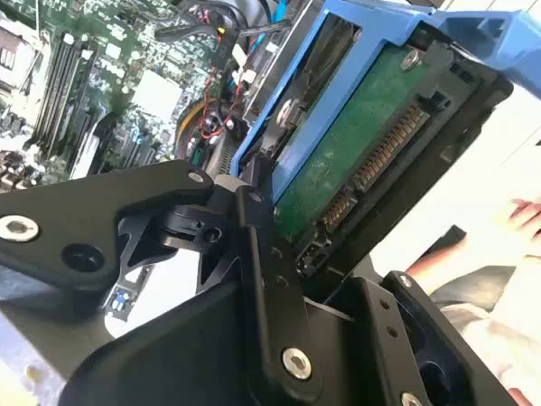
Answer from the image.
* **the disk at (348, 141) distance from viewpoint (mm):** 120
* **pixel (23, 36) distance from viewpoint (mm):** 377
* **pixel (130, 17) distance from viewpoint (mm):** 372
